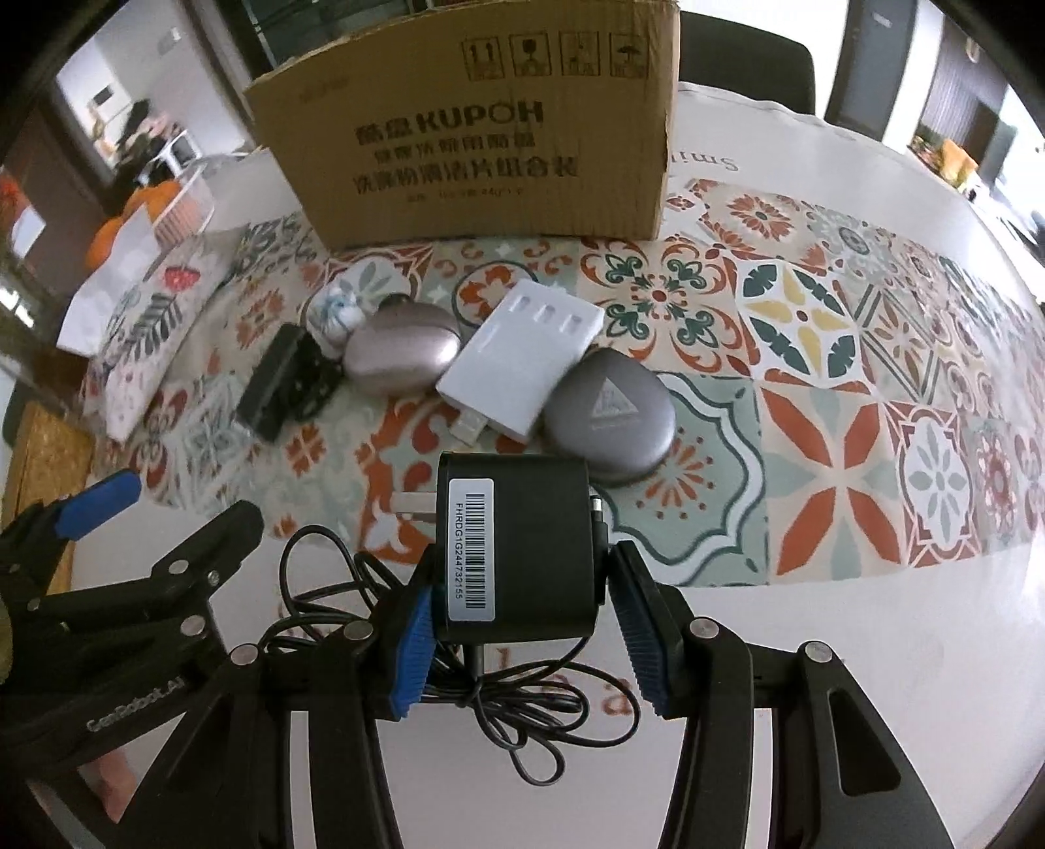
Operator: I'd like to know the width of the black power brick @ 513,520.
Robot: 0.039 m.
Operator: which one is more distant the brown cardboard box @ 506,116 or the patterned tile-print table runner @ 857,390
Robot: The patterned tile-print table runner.
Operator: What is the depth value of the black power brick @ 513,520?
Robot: 0.101 m.
